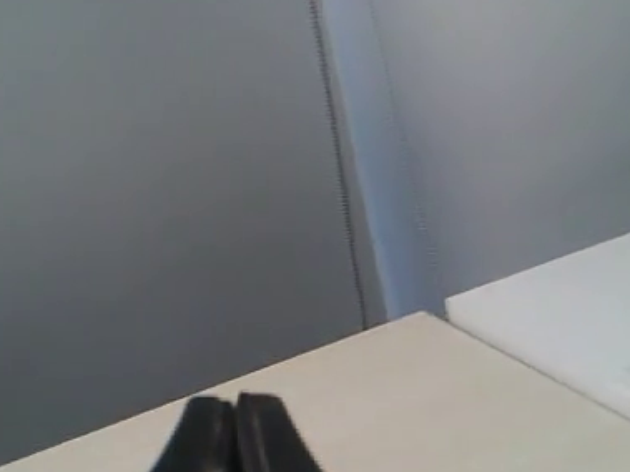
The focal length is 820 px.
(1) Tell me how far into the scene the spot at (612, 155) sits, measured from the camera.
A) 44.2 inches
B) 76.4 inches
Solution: A) 44.2 inches
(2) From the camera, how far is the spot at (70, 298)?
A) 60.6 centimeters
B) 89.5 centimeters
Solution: B) 89.5 centimeters
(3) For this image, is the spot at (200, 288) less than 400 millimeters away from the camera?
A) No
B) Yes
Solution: A) No
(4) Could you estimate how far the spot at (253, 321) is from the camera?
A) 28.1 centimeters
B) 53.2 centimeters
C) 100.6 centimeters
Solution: C) 100.6 centimeters
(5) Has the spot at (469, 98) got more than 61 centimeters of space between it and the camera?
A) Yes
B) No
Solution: A) Yes
